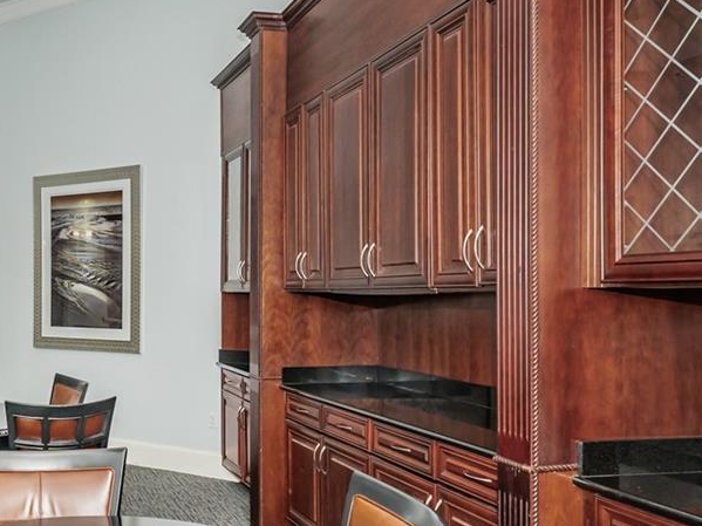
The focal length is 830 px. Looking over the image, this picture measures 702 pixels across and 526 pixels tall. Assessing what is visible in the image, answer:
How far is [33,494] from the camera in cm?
233

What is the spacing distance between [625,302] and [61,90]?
5655 mm

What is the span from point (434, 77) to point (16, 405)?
7.71 ft

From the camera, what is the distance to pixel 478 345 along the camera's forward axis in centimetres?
411

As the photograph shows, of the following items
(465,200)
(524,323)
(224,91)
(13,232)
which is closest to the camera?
(524,323)

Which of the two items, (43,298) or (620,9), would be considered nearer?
(620,9)

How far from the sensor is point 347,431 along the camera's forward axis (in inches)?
160

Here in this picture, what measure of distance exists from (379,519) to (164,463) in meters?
4.78

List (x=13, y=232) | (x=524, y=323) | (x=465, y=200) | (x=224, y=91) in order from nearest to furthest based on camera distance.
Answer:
(x=524, y=323), (x=465, y=200), (x=224, y=91), (x=13, y=232)

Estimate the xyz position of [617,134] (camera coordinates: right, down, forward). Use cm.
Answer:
(71, -36, 266)

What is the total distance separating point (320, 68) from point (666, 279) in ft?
8.44

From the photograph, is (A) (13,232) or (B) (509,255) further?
(A) (13,232)

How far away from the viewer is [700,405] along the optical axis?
2827 millimetres

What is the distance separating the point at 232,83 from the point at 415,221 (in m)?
2.69

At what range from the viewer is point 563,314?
2.63 meters

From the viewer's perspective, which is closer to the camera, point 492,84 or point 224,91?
point 492,84

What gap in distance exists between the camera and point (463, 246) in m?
3.29

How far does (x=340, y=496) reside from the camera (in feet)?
13.5

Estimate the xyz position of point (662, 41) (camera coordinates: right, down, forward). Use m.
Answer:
(0.79, -0.59, 2.55)

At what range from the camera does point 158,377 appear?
21.6 ft

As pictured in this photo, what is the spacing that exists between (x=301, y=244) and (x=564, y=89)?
90.8 inches

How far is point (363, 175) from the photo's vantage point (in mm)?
4101

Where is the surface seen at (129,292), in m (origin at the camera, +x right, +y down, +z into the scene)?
(-1.85, 0.24, 6.69)
